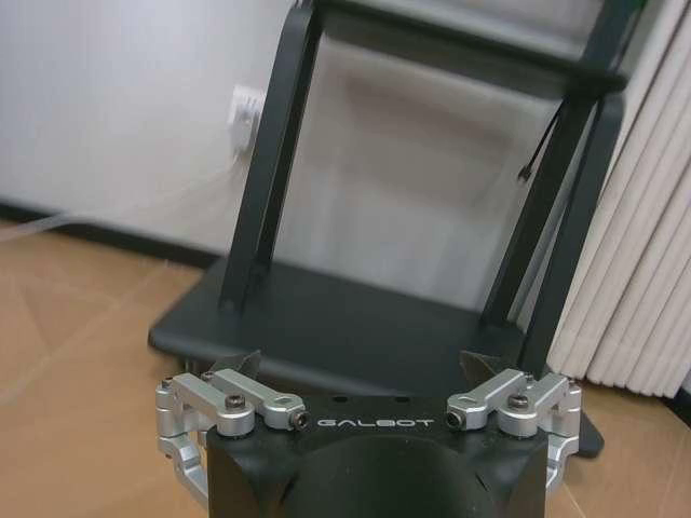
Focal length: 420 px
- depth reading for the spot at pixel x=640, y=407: 94 centimetres
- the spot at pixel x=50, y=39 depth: 88 centimetres
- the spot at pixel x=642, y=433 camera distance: 84 centimetres
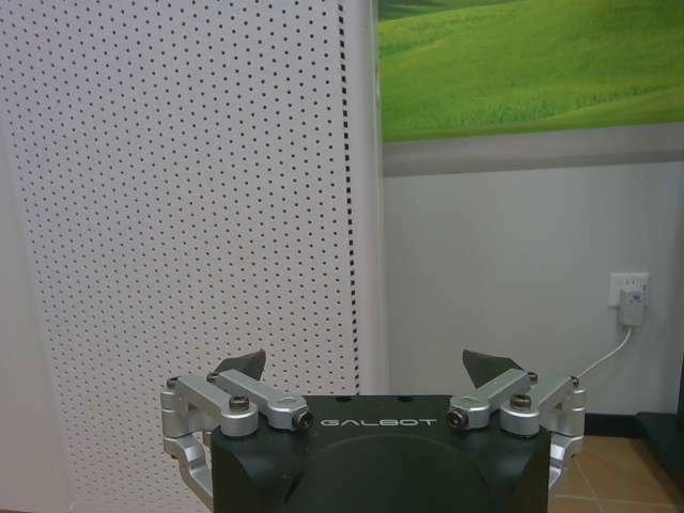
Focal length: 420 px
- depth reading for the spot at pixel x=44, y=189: 62 centimetres
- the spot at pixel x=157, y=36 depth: 55 centimetres
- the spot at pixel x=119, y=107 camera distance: 58 centimetres
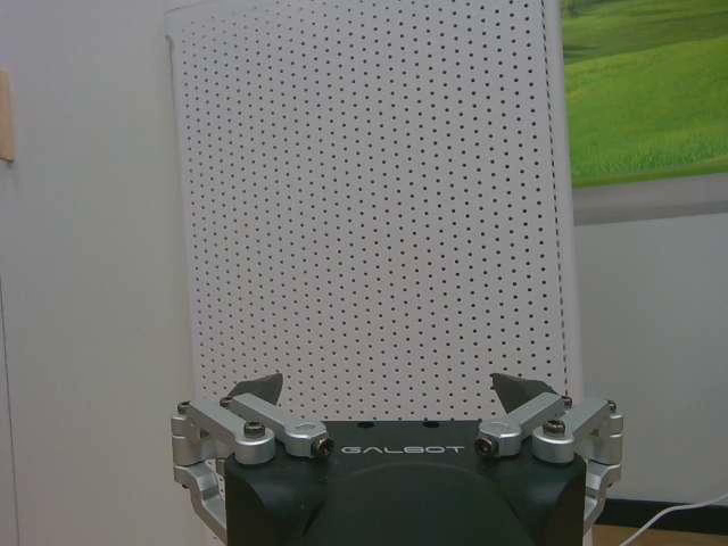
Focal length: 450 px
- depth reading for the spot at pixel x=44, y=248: 78 centimetres
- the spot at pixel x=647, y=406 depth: 99 centimetres
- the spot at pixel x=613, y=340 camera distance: 101 centimetres
